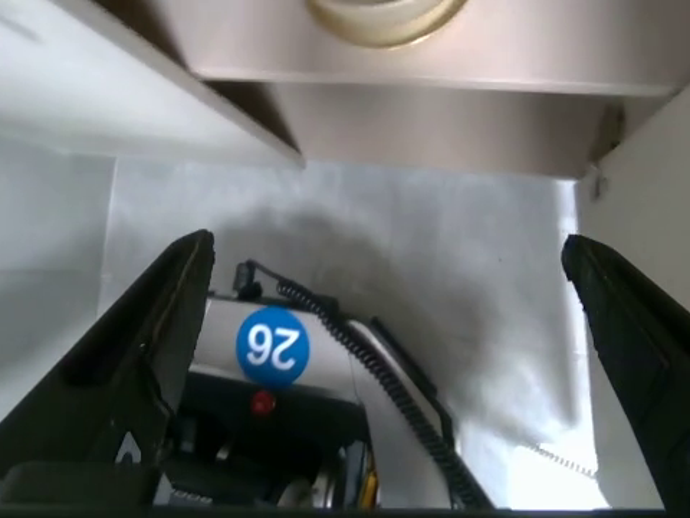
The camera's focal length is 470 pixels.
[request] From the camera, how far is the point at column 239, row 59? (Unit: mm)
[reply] Looks like 422 millimetres.
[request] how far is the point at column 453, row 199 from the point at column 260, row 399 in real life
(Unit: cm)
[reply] My estimate is 44.0 centimetres.
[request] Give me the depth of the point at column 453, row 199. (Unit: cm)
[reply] Maybe 77.9 centimetres.
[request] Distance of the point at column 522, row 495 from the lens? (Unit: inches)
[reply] About 30.6 inches from the camera.
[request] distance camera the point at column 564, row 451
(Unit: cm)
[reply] About 75.3 centimetres.
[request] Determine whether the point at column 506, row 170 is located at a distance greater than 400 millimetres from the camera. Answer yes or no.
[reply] Yes.
